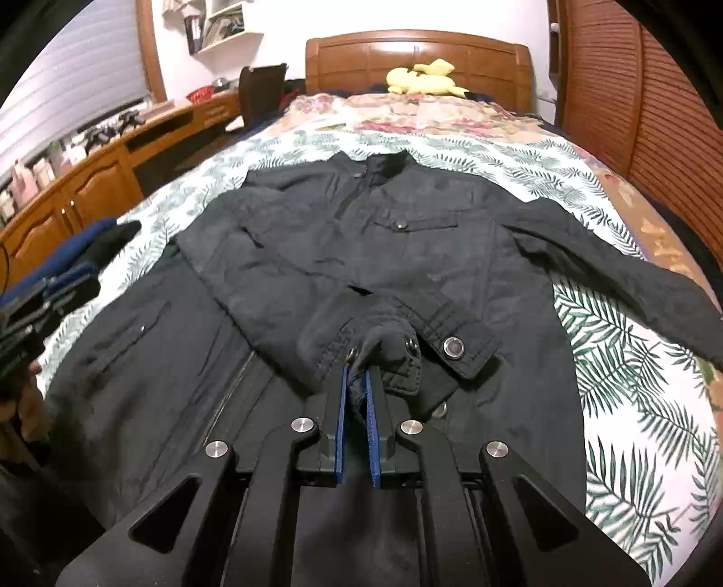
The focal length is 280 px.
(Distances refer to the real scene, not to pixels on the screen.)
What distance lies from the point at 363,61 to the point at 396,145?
49.89 inches

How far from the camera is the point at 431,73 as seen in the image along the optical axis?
1155 mm

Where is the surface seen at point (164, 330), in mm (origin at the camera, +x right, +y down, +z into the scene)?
(-199, 32, 243)

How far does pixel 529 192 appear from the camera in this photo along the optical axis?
0.415m

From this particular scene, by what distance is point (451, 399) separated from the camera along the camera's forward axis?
0.560 ft

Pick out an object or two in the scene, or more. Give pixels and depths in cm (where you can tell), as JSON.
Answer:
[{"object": "jacket", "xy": [361, 253], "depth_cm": 31.6}, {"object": "bed", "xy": [632, 407]}]

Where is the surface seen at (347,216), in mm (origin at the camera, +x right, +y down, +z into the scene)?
(-8, -116, 374)

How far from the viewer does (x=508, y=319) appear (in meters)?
0.215

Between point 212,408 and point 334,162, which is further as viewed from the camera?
point 334,162

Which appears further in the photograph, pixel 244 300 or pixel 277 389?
pixel 244 300

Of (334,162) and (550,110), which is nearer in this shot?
(334,162)

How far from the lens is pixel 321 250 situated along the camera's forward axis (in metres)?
0.330

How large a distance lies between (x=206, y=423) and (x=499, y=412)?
8.26 inches

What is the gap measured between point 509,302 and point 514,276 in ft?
0.136

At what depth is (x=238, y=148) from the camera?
0.848 metres

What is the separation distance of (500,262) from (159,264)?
0.456 m

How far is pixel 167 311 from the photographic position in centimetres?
26.9

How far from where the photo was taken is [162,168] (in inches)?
43.83
